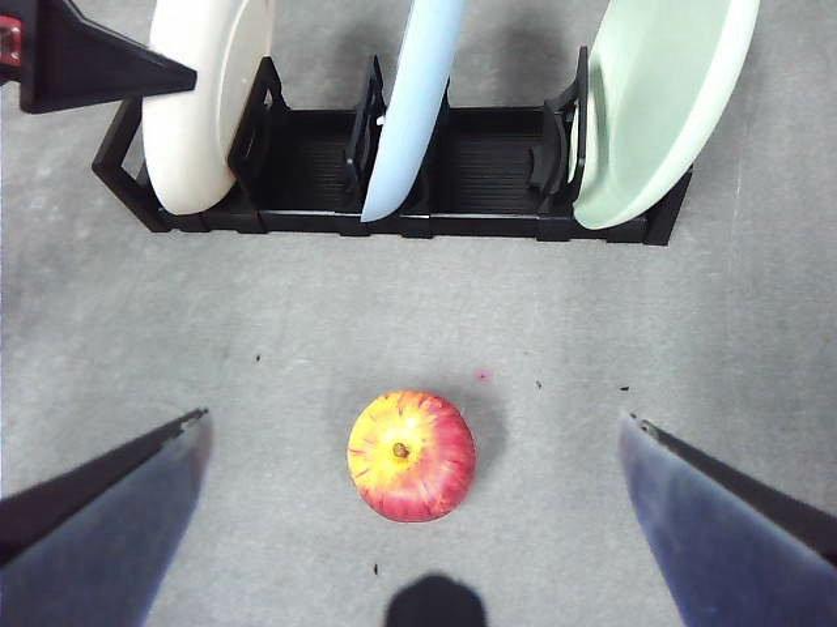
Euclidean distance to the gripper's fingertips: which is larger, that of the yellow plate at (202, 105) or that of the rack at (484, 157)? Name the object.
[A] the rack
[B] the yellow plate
A
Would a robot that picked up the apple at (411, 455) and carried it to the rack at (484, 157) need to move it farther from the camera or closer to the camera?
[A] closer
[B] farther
B
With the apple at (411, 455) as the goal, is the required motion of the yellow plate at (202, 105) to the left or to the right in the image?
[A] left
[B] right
B
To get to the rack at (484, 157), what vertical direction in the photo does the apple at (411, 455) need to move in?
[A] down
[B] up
B
